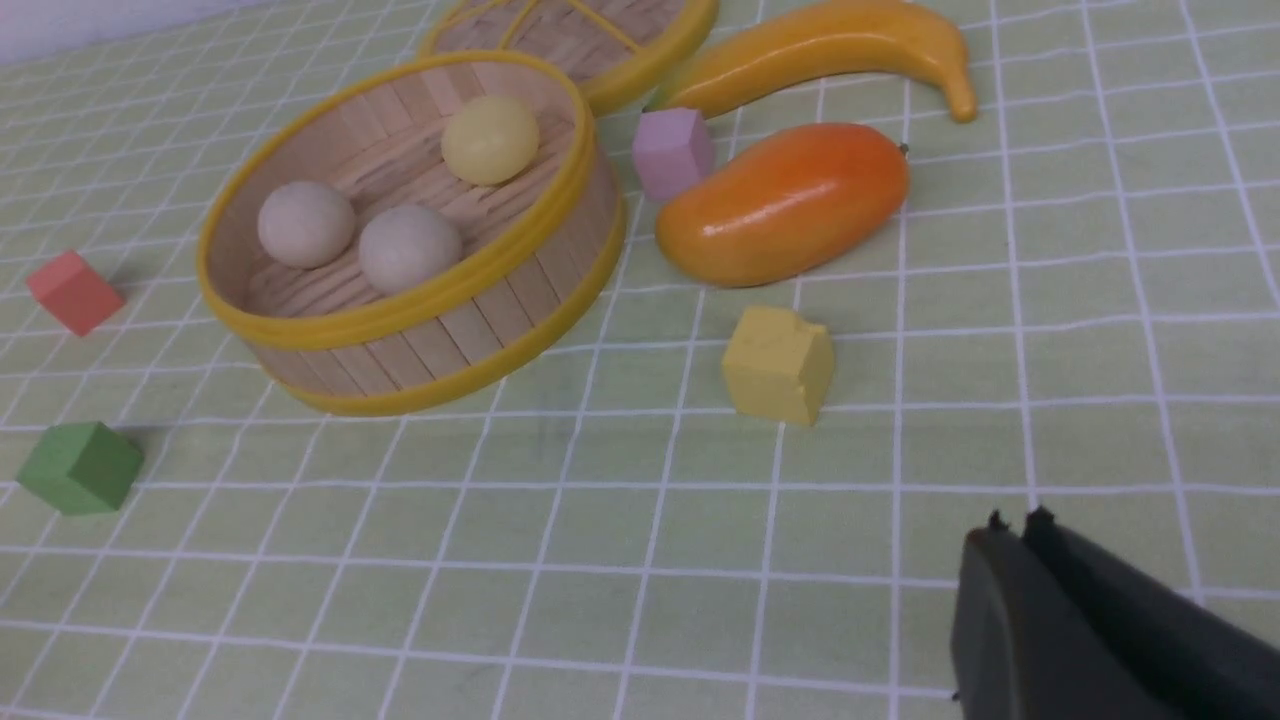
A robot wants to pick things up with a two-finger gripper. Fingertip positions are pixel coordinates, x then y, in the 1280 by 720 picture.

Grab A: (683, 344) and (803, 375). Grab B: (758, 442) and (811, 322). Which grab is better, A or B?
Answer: B

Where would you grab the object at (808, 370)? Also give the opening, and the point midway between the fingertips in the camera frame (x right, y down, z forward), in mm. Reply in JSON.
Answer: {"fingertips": [[699, 405], [852, 417]], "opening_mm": 68, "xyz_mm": [49, 15, 389]}

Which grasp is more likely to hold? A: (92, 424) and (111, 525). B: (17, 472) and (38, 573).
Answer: A

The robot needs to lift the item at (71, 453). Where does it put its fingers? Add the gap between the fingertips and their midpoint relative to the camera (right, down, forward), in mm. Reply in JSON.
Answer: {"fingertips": [[48, 537], [113, 425]], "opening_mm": 72, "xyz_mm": [-314, 56, 495]}

